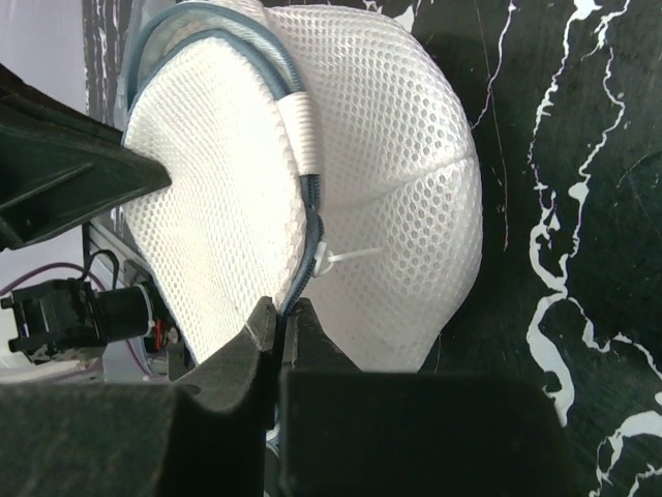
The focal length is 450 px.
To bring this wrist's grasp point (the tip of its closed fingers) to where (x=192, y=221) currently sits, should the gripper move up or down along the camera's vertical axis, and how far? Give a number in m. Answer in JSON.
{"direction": "up", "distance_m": 0.031}

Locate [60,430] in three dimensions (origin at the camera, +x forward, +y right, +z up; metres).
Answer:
(0.030, -0.019, -0.013)

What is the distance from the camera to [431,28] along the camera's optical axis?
0.221m

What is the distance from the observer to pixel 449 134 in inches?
6.32

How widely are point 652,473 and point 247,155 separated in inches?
7.45

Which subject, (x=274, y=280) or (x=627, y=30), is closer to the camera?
(x=274, y=280)

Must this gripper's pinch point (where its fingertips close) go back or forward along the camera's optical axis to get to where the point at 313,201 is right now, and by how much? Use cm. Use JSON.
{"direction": "back", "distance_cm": 2.5}

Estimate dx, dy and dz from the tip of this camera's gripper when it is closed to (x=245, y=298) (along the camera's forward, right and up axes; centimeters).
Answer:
(1.1, -1.5, 0.1)

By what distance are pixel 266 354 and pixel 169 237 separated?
0.459 feet

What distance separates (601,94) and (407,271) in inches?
3.87

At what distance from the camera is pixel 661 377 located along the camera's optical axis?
16.8 cm

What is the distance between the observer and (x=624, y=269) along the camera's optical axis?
0.566ft

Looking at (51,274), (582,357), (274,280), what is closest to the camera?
(274,280)

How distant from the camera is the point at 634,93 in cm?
16.4

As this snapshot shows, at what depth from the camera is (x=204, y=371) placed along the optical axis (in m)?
0.082

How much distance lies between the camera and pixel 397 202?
0.542ft

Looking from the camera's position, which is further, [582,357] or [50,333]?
[50,333]

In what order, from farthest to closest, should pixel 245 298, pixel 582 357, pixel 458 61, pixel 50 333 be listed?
pixel 50 333
pixel 458 61
pixel 582 357
pixel 245 298

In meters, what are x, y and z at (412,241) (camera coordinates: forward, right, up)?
(0.167, 0.030, 0.002)

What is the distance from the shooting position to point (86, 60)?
64.6 cm

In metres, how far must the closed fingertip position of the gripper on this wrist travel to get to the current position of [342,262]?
0.029

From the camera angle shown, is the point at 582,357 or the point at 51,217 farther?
the point at 51,217

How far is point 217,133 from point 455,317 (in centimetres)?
14.8

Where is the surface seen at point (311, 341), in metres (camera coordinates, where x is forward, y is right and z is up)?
(0.100, -0.004, -0.021)

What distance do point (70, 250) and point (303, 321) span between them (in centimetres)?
76.2

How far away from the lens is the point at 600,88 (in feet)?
0.563

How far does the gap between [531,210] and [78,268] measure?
763mm
